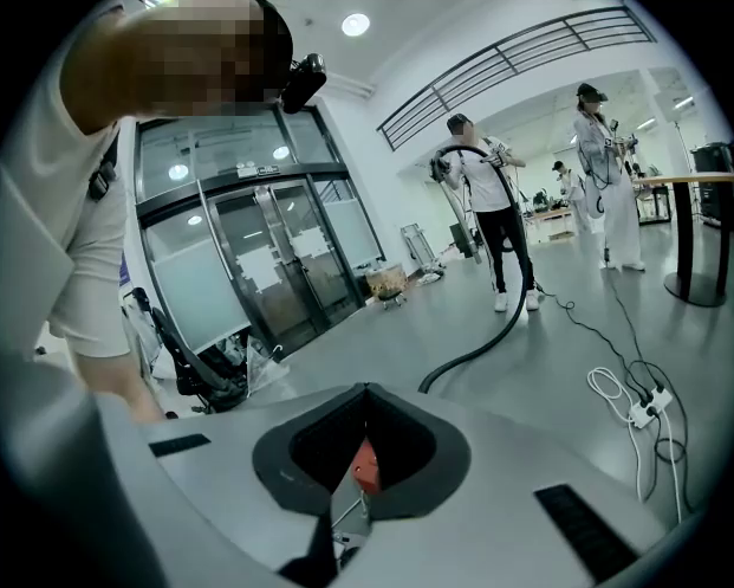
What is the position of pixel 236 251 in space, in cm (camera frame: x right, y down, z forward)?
(-171.8, -56.4, 202.0)

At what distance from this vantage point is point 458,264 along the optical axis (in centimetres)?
341.4

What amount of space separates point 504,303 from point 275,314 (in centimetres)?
262.7

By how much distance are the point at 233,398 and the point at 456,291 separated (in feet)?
9.399

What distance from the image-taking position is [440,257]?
4141 mm

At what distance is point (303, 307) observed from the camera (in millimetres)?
2546

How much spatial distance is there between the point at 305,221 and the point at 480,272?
2.808 m

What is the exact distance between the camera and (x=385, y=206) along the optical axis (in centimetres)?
328.7

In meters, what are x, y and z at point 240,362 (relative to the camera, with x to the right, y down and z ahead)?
(-1.758, 0.955, 2.085)

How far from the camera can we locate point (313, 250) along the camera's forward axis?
2700 mm

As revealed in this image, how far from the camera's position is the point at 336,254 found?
2936 millimetres

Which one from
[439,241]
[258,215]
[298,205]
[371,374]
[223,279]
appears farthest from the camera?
[439,241]

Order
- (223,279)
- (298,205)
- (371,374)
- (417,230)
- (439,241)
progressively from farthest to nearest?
(439,241) > (417,230) > (298,205) > (223,279) > (371,374)

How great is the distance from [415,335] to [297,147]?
3.661 m

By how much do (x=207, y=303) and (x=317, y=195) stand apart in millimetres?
2318

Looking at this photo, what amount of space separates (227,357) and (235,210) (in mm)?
2035

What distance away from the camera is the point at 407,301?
2554 millimetres

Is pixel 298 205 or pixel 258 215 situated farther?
pixel 298 205

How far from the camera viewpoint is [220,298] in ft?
6.240

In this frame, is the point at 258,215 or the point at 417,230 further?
the point at 417,230

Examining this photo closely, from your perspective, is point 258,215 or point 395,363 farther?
point 258,215

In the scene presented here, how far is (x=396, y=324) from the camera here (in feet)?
6.349

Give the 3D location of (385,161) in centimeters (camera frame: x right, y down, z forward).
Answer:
(42.0, -293.2, 340.6)
